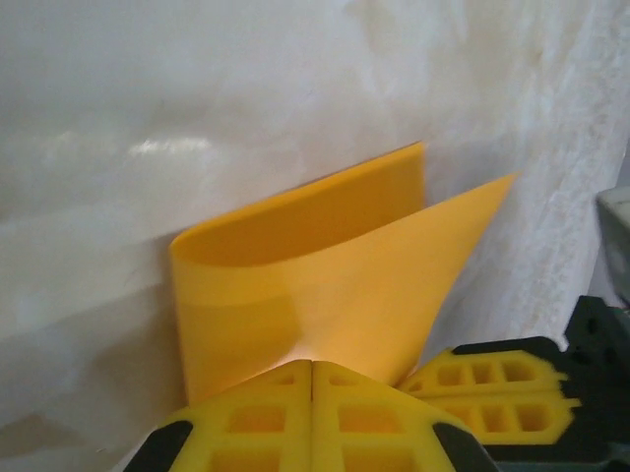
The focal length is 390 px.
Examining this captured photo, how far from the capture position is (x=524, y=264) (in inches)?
10.09

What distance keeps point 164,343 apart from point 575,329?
0.162 meters

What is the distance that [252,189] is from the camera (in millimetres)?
84

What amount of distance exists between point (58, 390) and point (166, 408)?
0.023m

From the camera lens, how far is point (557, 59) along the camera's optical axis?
207 mm

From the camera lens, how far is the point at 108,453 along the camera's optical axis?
0.074 m

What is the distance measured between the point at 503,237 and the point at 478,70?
0.100 metres

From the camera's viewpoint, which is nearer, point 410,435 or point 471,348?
point 410,435

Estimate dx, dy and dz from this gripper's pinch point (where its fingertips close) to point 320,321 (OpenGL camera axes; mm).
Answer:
(2, 12, -11)

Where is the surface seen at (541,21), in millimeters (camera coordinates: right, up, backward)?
(109, 102, -178)

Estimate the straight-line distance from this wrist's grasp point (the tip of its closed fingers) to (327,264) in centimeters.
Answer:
2.9

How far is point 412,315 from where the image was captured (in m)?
0.135

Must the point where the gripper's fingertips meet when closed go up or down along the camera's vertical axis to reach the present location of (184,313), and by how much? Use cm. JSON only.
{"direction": "up", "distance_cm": 1.9}

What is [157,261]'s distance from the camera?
2.84 inches

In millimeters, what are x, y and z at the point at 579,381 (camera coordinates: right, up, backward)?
(92, -48, -130)

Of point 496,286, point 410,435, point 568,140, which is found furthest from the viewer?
point 568,140

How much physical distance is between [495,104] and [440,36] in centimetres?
5.7

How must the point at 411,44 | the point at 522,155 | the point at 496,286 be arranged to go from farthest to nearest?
1. the point at 496,286
2. the point at 522,155
3. the point at 411,44

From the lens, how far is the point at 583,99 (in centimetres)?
26.6

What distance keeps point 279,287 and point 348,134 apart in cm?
4.4

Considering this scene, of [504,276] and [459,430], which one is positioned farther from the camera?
[504,276]

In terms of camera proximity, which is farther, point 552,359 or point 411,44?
point 552,359

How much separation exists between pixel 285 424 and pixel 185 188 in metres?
0.045

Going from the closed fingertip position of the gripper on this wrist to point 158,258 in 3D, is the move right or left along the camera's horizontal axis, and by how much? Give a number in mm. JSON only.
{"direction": "left", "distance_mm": 29}

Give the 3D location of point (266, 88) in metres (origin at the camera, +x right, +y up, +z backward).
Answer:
(-0.009, 0.031, -0.080)

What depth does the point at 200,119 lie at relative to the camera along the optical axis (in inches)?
2.82

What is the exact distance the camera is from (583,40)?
0.761ft
